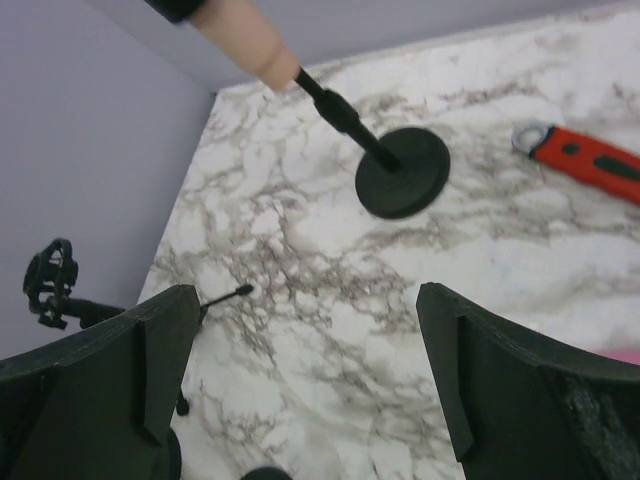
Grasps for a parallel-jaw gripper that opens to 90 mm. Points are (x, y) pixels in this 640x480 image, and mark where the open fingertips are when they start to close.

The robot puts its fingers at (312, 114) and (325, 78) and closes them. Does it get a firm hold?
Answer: Yes

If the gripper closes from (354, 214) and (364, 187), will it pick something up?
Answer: No

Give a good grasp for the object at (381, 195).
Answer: [[308, 112], [335, 81]]

